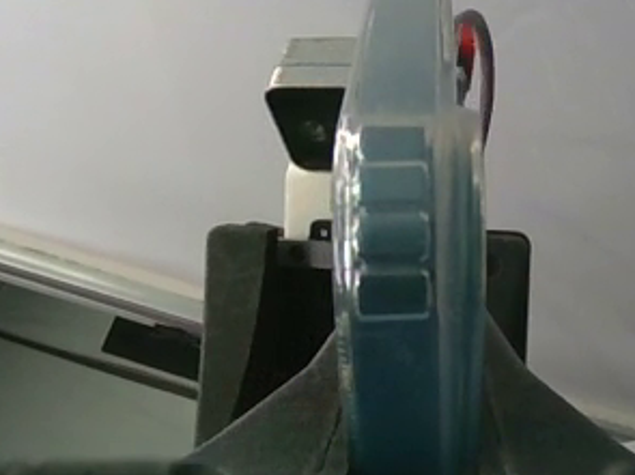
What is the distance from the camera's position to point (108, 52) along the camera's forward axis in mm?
837

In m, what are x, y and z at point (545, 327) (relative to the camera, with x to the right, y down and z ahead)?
(0.242, 0.096, 0.876)

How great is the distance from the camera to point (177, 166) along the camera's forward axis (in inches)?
35.18

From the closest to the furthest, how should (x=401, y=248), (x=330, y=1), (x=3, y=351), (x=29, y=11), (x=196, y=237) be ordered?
(x=401, y=248), (x=330, y=1), (x=29, y=11), (x=196, y=237), (x=3, y=351)

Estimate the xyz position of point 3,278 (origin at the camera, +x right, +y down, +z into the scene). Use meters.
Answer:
(-0.352, 0.045, 1.011)

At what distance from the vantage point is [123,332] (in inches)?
42.23

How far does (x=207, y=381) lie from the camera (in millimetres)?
258

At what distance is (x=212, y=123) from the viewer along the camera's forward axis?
2.787 feet

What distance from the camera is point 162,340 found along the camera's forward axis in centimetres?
102.7

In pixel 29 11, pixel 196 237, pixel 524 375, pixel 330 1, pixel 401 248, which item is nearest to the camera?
pixel 401 248

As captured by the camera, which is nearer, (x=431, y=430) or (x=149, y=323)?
(x=431, y=430)

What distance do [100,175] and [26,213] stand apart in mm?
122

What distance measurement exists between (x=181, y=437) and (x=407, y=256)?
348.6cm

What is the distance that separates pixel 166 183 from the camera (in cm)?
91.1

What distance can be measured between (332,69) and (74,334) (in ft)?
11.812

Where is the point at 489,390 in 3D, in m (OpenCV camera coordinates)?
(0.021, 0.018, 0.099)

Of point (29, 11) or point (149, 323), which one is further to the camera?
point (149, 323)

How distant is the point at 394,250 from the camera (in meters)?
0.075

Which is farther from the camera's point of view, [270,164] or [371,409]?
[270,164]

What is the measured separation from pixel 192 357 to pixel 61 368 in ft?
9.040

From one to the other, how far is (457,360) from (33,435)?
3.557 m

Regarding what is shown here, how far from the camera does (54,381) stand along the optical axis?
3.549 metres

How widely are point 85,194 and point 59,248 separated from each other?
87 millimetres
